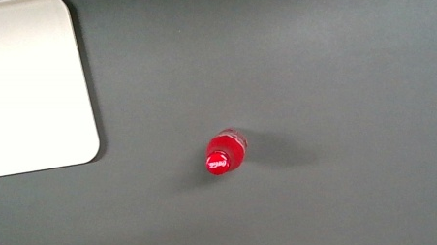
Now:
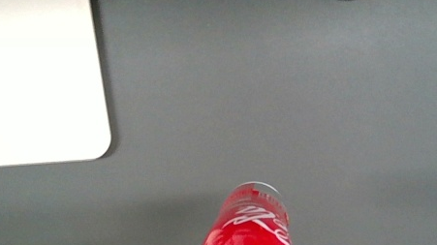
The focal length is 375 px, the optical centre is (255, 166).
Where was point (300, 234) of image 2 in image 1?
[283, 219]
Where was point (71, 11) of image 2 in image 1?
[55, 29]
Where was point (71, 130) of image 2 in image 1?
[63, 137]
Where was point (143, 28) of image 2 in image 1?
[121, 39]
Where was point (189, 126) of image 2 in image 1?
[170, 125]
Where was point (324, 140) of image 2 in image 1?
[295, 128]
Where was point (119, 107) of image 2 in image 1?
[105, 112]
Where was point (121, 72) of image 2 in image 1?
[104, 80]
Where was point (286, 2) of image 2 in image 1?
[248, 4]
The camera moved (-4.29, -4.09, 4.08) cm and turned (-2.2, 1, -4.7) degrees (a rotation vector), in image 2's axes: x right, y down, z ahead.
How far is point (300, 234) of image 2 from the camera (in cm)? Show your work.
In image 1: (283, 219)
Lens distortion: small
Without the rotation = (283, 219) rotated by (2.2, -1, 4.7) degrees = (272, 206)
Disparity in x = 272 - 300 = -28 px
Pixels from centre = 272 - 255 = 17 px
Depth = (focal length * move right - pixels from centre * move ahead) / disparity = (375 * (-4.29) - 17 * 4.08) / (-28) = (-1608.75 - 69.36) / (-28) = -1678.11 / (-28) = 59.9 cm
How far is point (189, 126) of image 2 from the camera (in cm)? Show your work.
In image 1: (170, 125)
Lens distortion: small
Without the rotation = (170, 125) rotated by (2.2, -1, 4.7) degrees = (167, 103)
Disparity in y = 103 - 126 = -23 px
Pixels from centre = 103 - 166 = -63 px
Depth = (focal length * move down - pixels from centre * move ahead) / disparity = (375 * (-4.09) - (-63) * 4.08) / (-23) = (-1533.75 - (-257.04)) / (-23) = -1276.71 / (-23) = 55.5 cm
